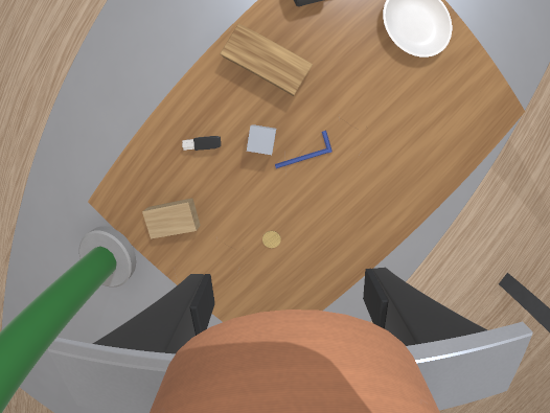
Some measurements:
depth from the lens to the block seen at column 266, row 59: 33.0 centimetres
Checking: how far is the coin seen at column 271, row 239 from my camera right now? 41.6 centimetres
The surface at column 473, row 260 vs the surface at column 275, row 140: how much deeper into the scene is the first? 92.6 centimetres
